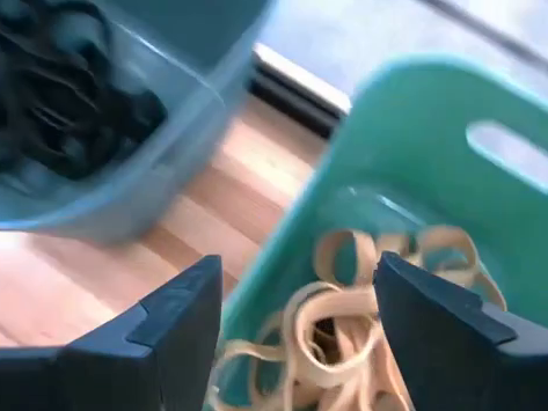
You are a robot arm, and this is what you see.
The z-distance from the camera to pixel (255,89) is 28.9 cm.
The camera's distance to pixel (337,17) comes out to 143.1 cm.
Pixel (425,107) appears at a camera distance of 19.7 cm.
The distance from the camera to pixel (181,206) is 26.2 cm.
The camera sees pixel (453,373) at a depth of 6.9 cm.
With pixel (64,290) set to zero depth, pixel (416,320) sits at -15.4 cm.
